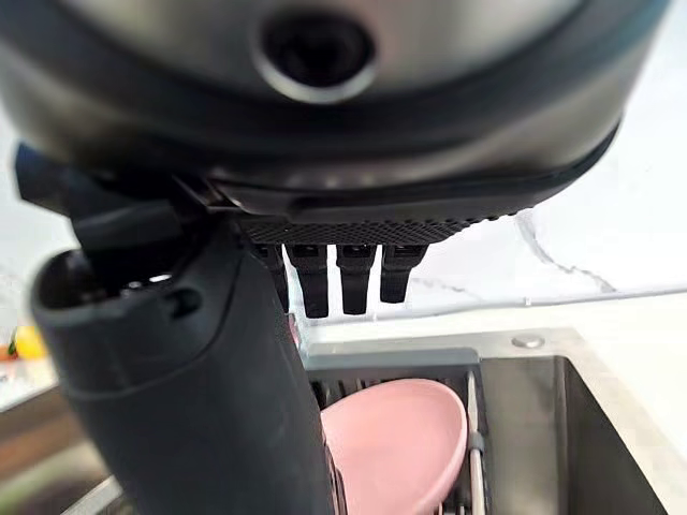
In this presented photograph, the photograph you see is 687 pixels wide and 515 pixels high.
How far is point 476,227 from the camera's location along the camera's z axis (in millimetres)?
446

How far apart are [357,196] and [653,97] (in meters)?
0.466

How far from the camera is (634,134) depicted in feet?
1.163

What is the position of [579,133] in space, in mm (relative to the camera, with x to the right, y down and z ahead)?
(40, -23, 54)

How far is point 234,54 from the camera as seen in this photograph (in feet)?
0.139

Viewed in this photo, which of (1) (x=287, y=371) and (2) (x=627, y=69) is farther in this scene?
(1) (x=287, y=371)

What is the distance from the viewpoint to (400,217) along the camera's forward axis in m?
0.070

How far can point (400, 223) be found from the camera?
2.94 inches

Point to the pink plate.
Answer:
[392, 444]

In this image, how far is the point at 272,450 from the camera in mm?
62

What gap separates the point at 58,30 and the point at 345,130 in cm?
3.8

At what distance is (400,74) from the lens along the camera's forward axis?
0.046 metres

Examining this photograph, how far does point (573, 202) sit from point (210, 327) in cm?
46.7

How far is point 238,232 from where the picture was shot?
2.43 inches

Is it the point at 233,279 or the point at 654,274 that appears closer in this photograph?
the point at 233,279

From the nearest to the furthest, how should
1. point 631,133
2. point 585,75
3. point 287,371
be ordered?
point 585,75
point 287,371
point 631,133

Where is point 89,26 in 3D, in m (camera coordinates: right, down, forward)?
(-0.031, -0.030, 0.039)

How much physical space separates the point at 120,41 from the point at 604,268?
0.507 meters
